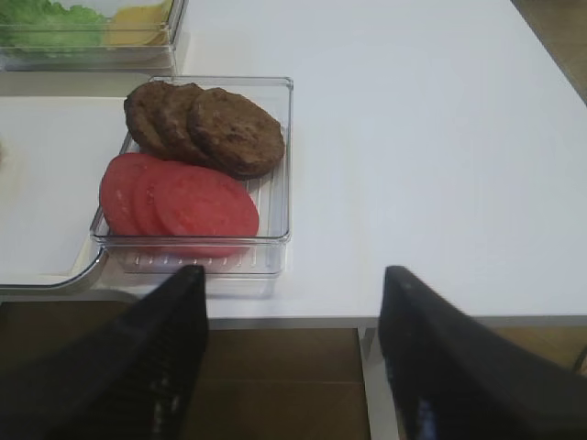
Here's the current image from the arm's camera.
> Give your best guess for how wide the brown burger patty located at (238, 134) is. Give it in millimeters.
85
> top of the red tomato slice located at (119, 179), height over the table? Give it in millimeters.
58
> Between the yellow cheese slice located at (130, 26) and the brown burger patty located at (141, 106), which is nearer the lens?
brown burger patty
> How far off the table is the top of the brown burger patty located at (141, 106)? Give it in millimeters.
65
